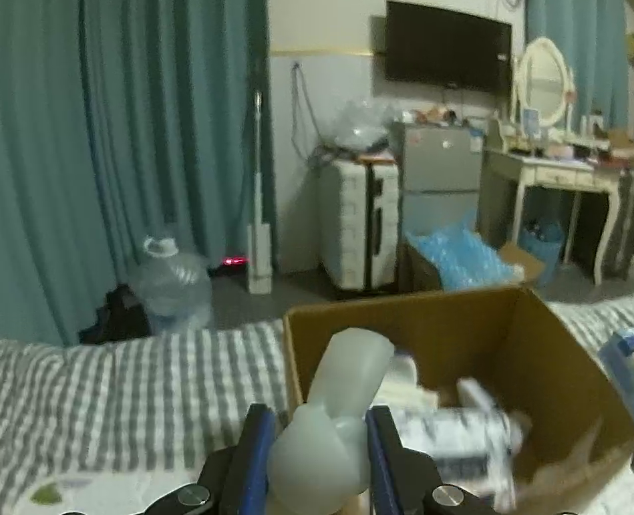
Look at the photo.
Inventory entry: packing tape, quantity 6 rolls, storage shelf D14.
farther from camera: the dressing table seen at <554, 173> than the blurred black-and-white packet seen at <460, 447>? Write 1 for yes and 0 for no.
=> 1
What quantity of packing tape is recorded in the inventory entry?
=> 6 rolls
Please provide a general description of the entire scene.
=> The photo shows a furnished room in which a gripper holds a pale, translucent object near an open cardboard box on a bed. Behind the bed are a suitcase, a small refrigerator, and a dressing table with a mirror. A television is mounted on the wall, and long curtains hang at the left and in the right background.
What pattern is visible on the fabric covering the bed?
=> The fabric has a grey and white checked pattern.
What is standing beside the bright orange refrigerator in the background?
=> The refrigerator is grey rather than orange, and a white suitcase stands beside it.
